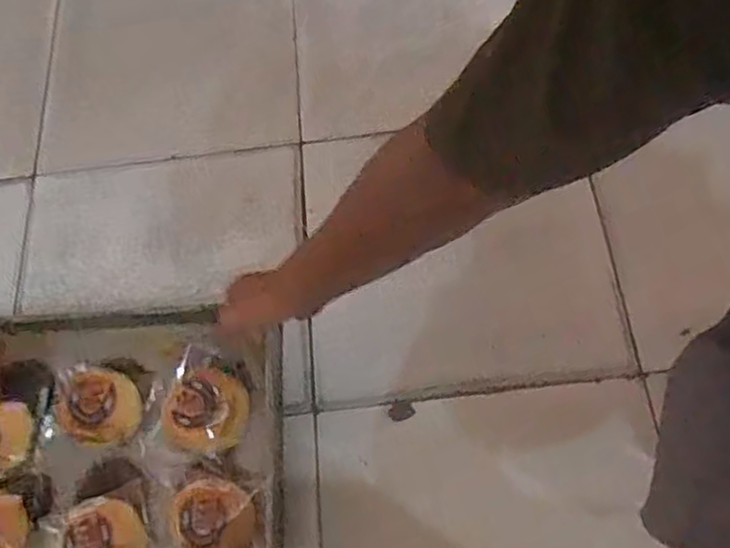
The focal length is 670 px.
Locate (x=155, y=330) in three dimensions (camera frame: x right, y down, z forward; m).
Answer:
(-0.248, 0.067, 0.807)

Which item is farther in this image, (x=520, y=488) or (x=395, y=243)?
(x=520, y=488)

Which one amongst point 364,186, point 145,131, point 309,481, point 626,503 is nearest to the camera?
point 364,186

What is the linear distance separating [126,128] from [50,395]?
42.1cm

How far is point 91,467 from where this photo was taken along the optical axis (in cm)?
75.8

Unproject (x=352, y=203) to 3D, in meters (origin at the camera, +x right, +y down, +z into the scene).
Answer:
(-0.010, -0.055, 0.523)

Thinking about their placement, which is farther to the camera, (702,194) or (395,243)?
(702,194)

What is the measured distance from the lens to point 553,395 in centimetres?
79.7

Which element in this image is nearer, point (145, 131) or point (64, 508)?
point (64, 508)

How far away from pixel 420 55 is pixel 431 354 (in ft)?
1.731

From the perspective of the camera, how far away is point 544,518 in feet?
2.408

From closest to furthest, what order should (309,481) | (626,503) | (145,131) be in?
1. (626,503)
2. (309,481)
3. (145,131)

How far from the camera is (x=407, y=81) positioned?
110.2cm

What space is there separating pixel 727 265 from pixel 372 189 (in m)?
0.543

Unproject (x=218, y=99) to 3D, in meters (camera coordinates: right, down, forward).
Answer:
(-0.223, -0.266, 1.032)

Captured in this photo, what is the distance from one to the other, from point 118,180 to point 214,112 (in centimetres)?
17.8

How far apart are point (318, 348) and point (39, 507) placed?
1.154 feet

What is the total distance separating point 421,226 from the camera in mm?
509

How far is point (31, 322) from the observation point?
78.1 centimetres

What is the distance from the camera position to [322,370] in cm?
82.9

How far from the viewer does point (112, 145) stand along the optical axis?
3.269ft

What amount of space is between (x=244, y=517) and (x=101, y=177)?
52.1 centimetres

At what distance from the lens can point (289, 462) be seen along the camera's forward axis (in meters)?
0.809
